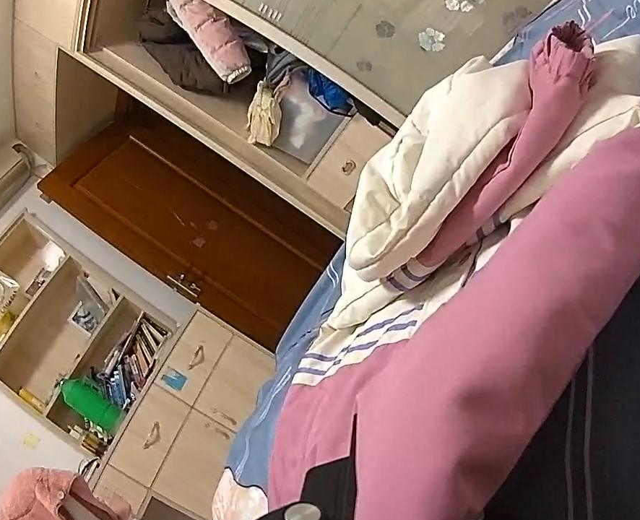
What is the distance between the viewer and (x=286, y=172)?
1824 mm

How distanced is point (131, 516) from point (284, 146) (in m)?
1.49

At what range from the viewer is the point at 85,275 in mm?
2160

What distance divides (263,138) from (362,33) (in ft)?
2.08

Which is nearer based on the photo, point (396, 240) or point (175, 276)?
point (396, 240)

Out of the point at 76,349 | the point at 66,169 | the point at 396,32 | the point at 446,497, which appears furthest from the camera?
the point at 66,169

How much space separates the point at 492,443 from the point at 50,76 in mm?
2412

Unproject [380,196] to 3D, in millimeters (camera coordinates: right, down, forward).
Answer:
(62, -67, 459)

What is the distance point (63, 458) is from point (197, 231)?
54.93 inches

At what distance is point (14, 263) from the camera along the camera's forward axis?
2.05 meters

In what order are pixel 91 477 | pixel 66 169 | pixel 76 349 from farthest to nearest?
pixel 66 169
pixel 76 349
pixel 91 477

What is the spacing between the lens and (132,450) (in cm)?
155.5

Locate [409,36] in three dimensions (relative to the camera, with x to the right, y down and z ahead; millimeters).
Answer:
(240, -667, 1180)

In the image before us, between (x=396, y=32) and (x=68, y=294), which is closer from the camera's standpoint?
(x=396, y=32)

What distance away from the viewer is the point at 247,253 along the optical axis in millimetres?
2540

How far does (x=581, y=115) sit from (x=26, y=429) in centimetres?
229.5

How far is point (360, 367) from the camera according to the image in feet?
1.42

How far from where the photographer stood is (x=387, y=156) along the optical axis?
0.50m

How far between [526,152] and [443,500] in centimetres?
30.0

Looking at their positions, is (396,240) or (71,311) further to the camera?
(71,311)

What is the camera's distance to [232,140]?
178.7 cm

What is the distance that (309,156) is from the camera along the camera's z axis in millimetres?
1768

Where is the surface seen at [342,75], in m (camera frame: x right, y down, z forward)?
(0.055, -0.596, 1.350)
